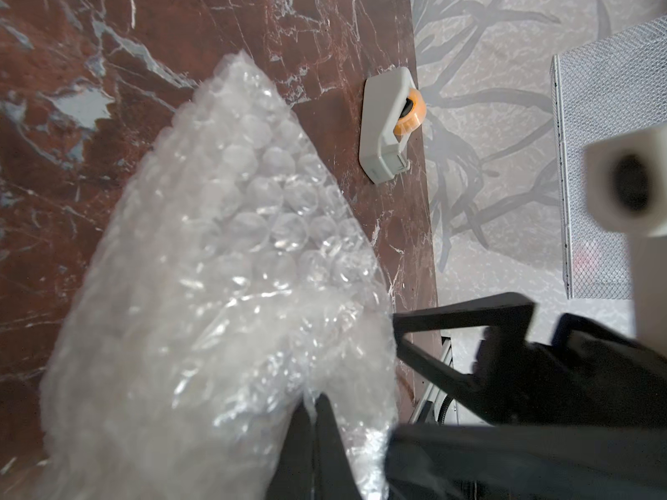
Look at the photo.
The range offset of point (445, 191) beyond point (19, 150) is 55.4 centimeters.
